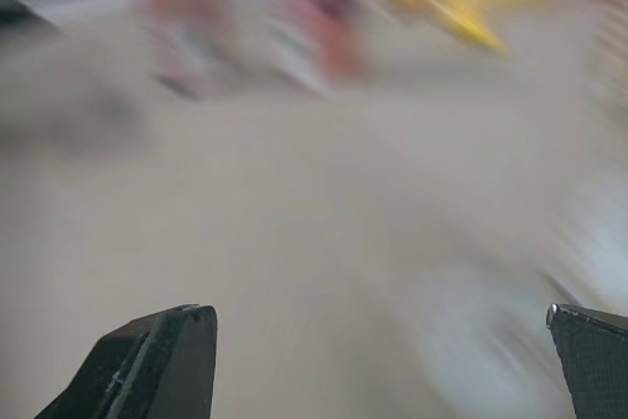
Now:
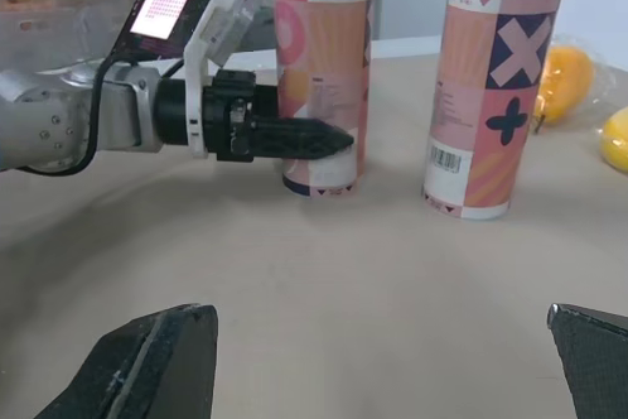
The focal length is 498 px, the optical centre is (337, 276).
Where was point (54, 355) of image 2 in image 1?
out of view
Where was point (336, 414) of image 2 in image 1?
[176, 203]
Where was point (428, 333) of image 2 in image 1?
[249, 146]
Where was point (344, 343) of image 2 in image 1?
[185, 163]
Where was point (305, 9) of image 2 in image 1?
out of view
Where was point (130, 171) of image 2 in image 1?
[2, 75]
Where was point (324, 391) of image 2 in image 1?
[168, 193]
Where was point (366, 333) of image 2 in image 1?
[202, 154]
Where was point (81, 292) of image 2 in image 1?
out of view
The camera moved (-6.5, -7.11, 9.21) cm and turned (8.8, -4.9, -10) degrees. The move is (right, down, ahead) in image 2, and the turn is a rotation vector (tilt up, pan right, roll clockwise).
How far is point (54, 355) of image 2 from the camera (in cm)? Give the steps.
Match in image 1: out of view, so can't triangulate
Depth ≈ 24.6 cm
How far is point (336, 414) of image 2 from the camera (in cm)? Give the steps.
Match in image 1: (176, 203)
Lens distortion: small
Corrected for the turn = (176, 203) rotated by (-8.8, 4.9, 10) degrees = (232, 258)
Disparity in y = 258 − 414 = -156 px
Pixels from centre = 258 − 276 = -18 px
Depth = (focal length × move down − pixels from centre × move ahead) ÷ disparity = (498 × (-7.11) − (-18) × 9.21) ÷ (-156) = (-3540.78 − (-165.78)) ÷ (-156) = -3375 ÷ (-156) = 21.6 cm
